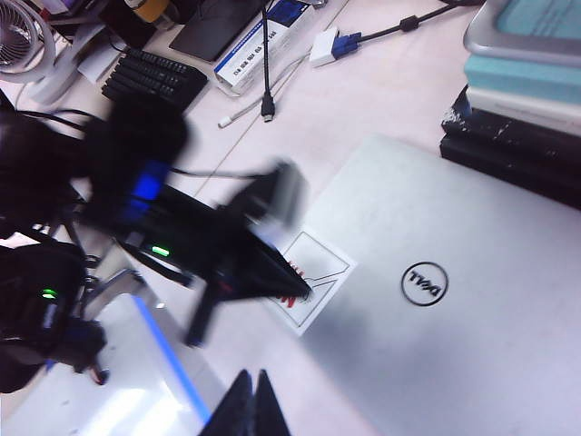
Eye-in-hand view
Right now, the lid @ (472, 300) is 28.6 cm from the gripper tips.
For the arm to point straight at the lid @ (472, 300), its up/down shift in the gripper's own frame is 15.1 cm down.
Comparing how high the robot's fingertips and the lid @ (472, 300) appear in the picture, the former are lower.
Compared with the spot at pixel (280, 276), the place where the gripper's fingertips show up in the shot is lower.
